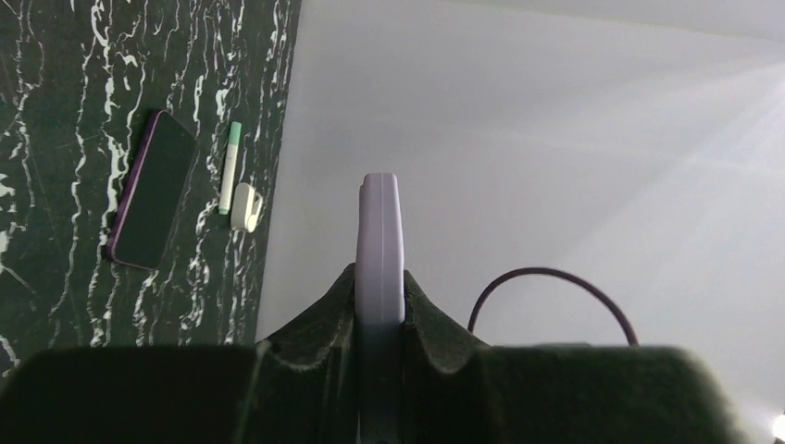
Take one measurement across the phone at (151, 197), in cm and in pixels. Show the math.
Actual span ≈ 14.5 cm
Edges: (130, 265), (176, 120)
Apparent span = √((176 - 130)² + (265 - 120)²) = 152 px
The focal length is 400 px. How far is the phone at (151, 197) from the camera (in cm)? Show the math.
Depth = focal length · actual span / apparent span = 400 · 14.5 / 152 = 38.2 cm
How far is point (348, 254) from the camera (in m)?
0.769
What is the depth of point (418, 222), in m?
0.762
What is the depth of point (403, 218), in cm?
75.7
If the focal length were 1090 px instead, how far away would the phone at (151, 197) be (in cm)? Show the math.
Depth = focal length · actual span / apparent span = 1090 · 14.5 / 152 = 104.0 cm
